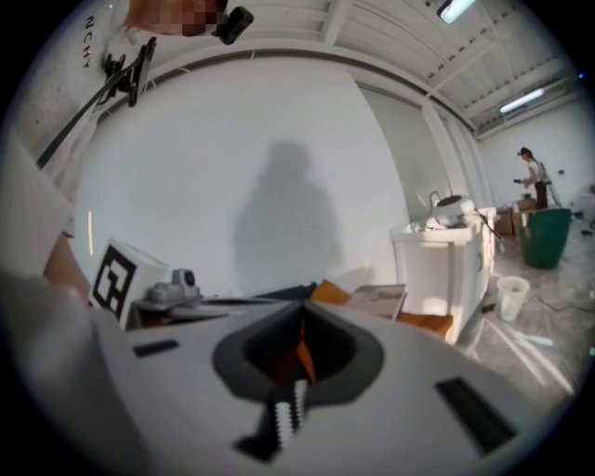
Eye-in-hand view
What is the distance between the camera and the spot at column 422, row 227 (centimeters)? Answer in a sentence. The camera sees the spot at column 422, row 227 at a depth of 79.3 cm.
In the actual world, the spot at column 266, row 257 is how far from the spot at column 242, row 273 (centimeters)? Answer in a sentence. A string stretched from the spot at column 266, row 257 to the spot at column 242, row 273 would measure 15.9 cm.
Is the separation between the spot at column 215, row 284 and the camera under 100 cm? Yes.
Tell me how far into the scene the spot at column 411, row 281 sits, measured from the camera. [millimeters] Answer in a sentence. In camera coordinates, the spot at column 411, row 281 has a depth of 770 mm.
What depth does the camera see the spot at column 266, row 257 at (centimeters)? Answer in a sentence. Looking through the camera, the spot at column 266, row 257 is about 72.3 cm away.
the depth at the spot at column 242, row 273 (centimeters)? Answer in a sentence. The depth of the spot at column 242, row 273 is 69.5 cm.
